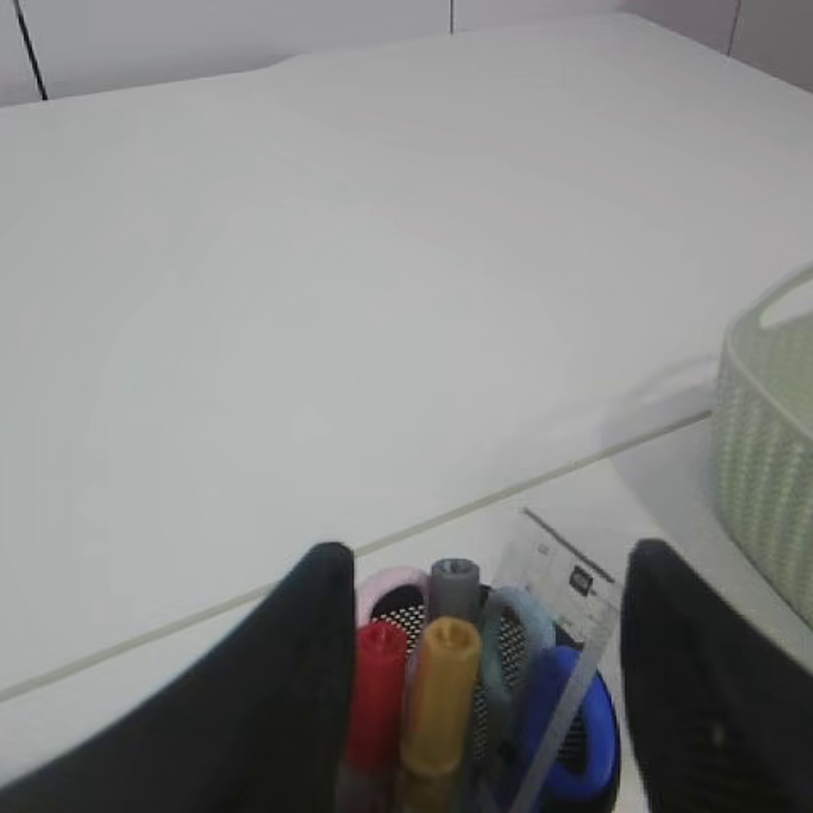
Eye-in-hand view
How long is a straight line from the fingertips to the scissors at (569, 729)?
7.6 cm
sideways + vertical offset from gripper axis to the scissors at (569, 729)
1.8 cm right and 6.2 cm down
